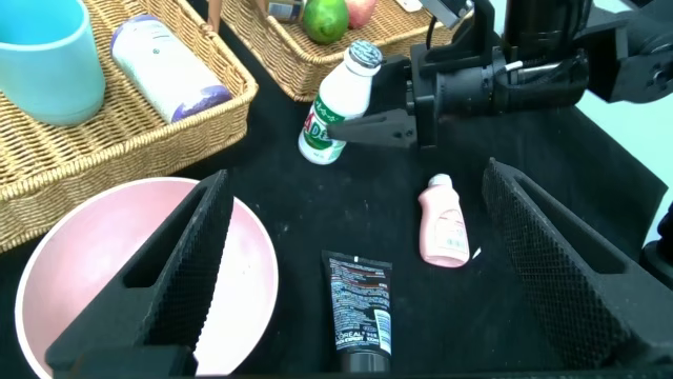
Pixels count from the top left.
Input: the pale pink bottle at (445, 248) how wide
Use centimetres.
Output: Around 5.0 cm.
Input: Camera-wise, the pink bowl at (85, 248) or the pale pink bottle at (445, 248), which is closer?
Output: The pink bowl.
